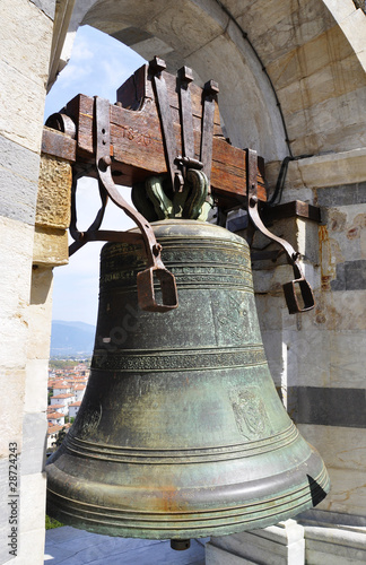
Guess how far the iron strap near (282,242) is from the lens. Measure in cm.

That's 354cm.

Give the depth of the wooden headstock beam relative to the camera. Measure in cm.

I'd estimate 336cm.

is the rusty metal clamp near (133,214) further away than 400cm from cam

no

Along the viewing direction, how far away is the bronze bell, in cm?

It's roughly 286cm from the lens.

distance camera pixel (177,25)
Measure in cm.

426cm, roughly.

I'd like to know the distance between the rusty metal clamp near (133,214) and the bronze bell near (182,405). Measure in cm.

My estimate is 78cm.

What's the range from the camera to pixel (356,182), in cm?

The depth is 425cm.

Estimate how far the iron strap near (282,242) lies from the wooden headstock beam near (148,138) in the physical scene. Measure in cm.

I'd say 82cm.

